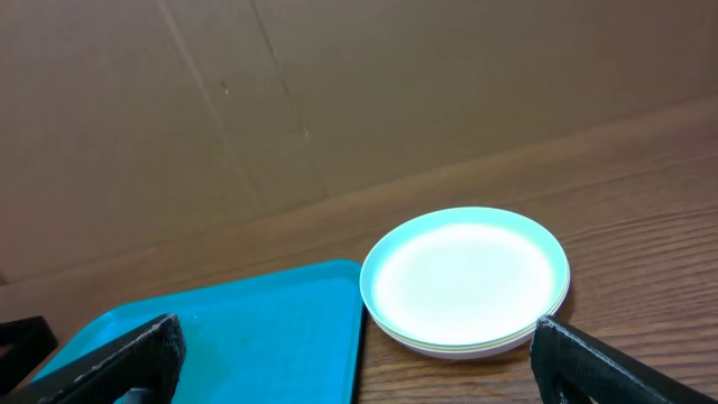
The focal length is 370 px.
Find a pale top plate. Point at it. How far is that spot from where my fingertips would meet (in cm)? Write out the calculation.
Where the fingertips would meet: at (354, 334), depth ≈ 9.5 cm
Pale top plate: at (466, 278), depth ≈ 34.5 cm
Ahead = object depth − fingertip depth = 34.5 − 9.5 = 25.0 cm
Right of the fingertips ≈ 10.5 cm
Down from the fingertips ≈ 3.9 cm
Distance = √(ahead² + right² + down²) = √(25.0² + 10.5² + 3.9²) = 27.4 cm
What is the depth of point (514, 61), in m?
0.52
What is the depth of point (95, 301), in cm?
59.8
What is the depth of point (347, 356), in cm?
31.9
